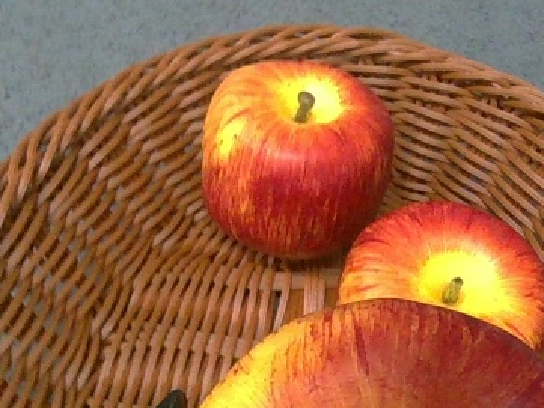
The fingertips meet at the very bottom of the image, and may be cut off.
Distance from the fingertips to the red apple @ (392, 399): 3 centimeters.
